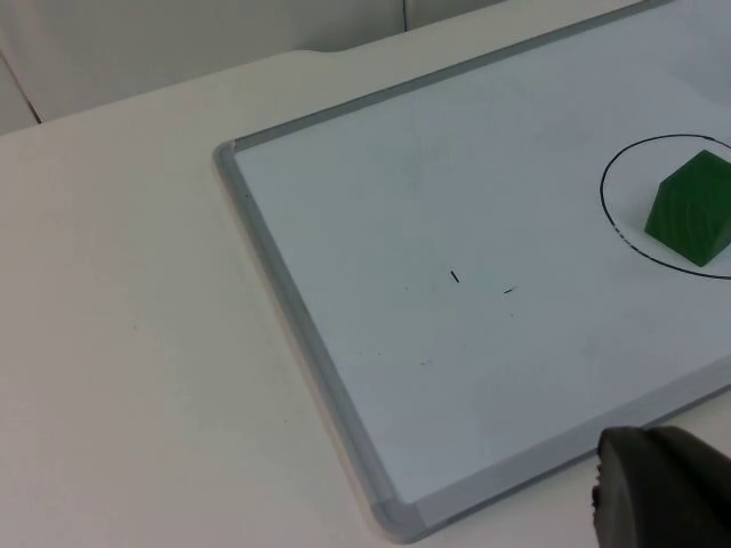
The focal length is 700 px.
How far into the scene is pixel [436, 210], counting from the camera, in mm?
That's 553 mm.
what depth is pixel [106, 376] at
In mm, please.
Maybe 478 mm.
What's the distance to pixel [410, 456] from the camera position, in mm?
Depth: 419 mm.
